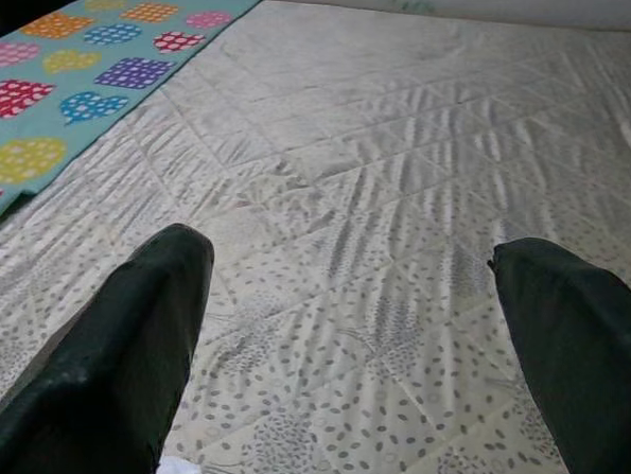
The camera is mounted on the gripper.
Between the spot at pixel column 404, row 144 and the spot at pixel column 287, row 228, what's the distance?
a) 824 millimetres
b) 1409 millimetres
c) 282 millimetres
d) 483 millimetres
c)
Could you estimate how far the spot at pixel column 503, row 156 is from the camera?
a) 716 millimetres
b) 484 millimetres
a)
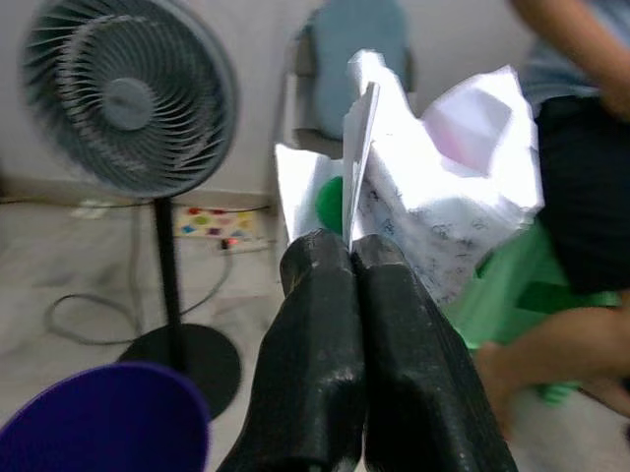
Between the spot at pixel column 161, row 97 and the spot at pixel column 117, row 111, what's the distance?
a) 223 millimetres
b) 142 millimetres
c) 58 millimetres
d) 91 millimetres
c)
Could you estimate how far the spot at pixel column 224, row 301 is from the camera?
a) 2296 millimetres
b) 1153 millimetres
b)
